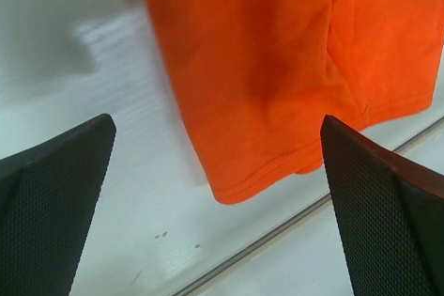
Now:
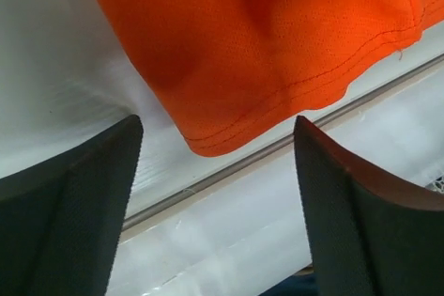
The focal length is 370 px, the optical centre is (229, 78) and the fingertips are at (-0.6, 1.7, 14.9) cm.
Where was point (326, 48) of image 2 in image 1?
[305, 129]
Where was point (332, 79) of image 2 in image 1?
[311, 151]
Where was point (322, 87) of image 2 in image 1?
[305, 157]
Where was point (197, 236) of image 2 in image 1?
out of view
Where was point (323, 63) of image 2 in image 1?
[304, 139]
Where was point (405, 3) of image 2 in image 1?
[352, 101]
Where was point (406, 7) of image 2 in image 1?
[353, 103]
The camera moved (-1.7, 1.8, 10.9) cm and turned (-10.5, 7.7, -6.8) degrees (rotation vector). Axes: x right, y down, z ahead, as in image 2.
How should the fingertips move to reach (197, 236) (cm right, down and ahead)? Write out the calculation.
Same point in image 1: out of view, so can't triangulate
Depth ≈ 27.1 cm
Right of the camera = (x - centre x) * depth / focal length = (197 - 229) * 27.1 / 370 = -2.3 cm
Down from the camera = (y - centre y) * depth / focal length = (236 - 78) * 27.1 / 370 = 11.6 cm
Offset = (right, down, depth) - fingertips = (-2.3, 11.6, 27.1) - (-0.6, 1.7, 14.9) = (-1.7, 9.9, 12.2) cm
Is that point where the fingertips would close? no
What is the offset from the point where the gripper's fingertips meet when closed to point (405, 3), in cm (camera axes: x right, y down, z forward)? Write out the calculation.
Same point in image 1: (352, 101)
Lens distortion: small
With the camera's turn undone = (352, 101) rotated by (10.5, -7.7, 6.8) degrees = (300, 44)
Disparity in x = 300 - 405 = -105 px
Pixels from centre = 300 - 229 = 71 px
Depth = (focal length * move right - pixels from centre * move ahead) / disparity = (370 * (-1.7) - 71 * 10.9) / (-105) = (-629 - 773.9) / (-105) = -1402.9 / (-105) = 13.4 cm
Right of the camera = (x - centre x) * depth / focal length = (405 - 229) * 13.4 / 370 = 6.4 cm
Down from the camera = (y - centre y) * depth / focal length = (3 - 78) * 13.4 / 370 = -2.7 cm
Offset = (right, down, depth) - fingertips = (6.4, -2.7, 13.4) - (-0.6, 1.7, 14.9) = (7.0, -4.4, -1.5) cm
Is that point where the fingertips would close? no
